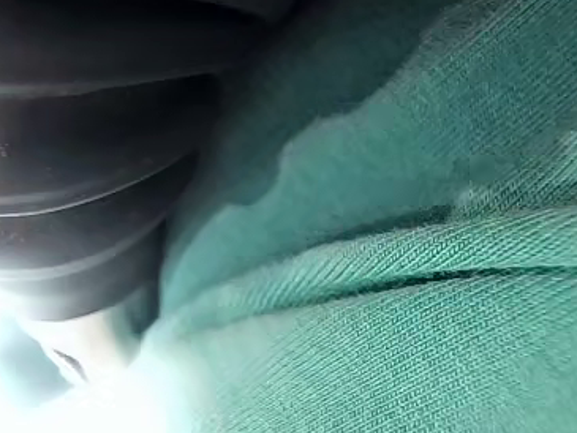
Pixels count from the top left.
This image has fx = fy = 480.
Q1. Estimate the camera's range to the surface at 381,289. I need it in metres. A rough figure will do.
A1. 0.06m

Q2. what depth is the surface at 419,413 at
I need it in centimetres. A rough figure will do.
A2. 6cm

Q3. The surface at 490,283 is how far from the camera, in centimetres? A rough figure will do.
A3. 6cm

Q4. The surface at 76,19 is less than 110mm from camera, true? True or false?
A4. true

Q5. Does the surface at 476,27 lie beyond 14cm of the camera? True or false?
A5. false

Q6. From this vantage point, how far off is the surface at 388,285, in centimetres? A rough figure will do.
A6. 6cm

